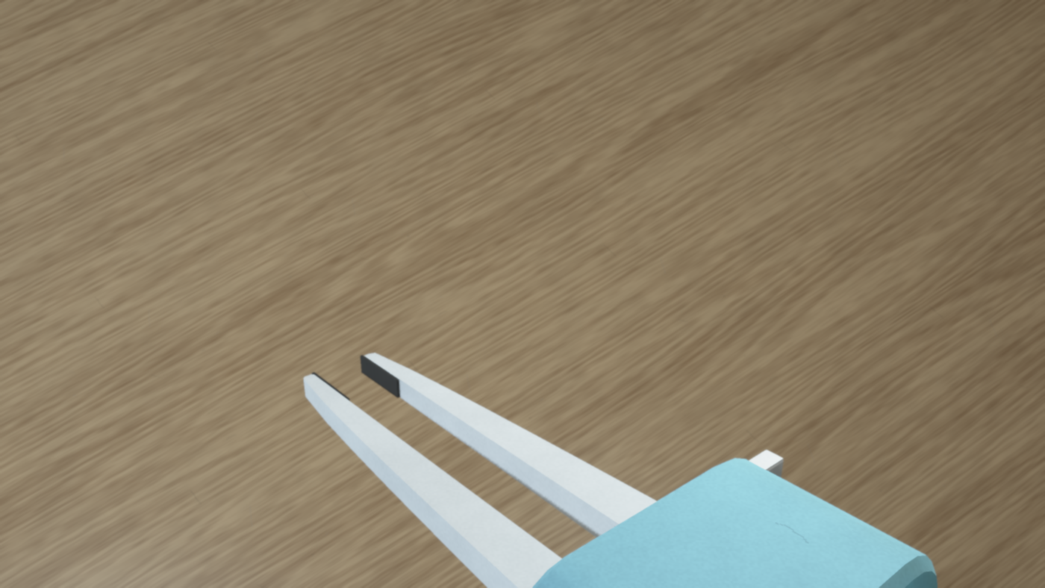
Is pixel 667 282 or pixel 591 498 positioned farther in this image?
pixel 667 282

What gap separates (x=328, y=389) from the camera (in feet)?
0.90

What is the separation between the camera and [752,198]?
58.47 inches

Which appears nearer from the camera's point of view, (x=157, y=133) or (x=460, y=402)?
(x=460, y=402)

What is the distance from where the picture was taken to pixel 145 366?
1.38 m

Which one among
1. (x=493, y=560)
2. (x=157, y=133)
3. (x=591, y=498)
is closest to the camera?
(x=493, y=560)

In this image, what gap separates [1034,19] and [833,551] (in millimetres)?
1777

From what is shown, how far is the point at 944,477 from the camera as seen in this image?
1.30 metres

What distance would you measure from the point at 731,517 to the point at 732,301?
49.51 inches

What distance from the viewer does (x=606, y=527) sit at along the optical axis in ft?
0.72

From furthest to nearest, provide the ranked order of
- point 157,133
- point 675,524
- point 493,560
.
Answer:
1. point 157,133
2. point 493,560
3. point 675,524

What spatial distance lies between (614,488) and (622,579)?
0.06 meters

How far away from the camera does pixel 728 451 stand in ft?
4.31

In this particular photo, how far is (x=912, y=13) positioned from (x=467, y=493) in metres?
1.68

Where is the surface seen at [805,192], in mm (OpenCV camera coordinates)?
(467, -168, 1489)

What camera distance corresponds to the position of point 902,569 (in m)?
0.17

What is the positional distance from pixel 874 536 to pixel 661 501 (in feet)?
0.14

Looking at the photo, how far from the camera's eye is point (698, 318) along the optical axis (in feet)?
4.59

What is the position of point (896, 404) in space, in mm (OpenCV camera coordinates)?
(555, 165, 1341)

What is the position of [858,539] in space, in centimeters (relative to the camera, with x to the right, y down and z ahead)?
(6.7, 4.9, 18.0)

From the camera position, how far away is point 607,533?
0.595ft

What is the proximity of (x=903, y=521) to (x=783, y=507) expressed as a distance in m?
1.22
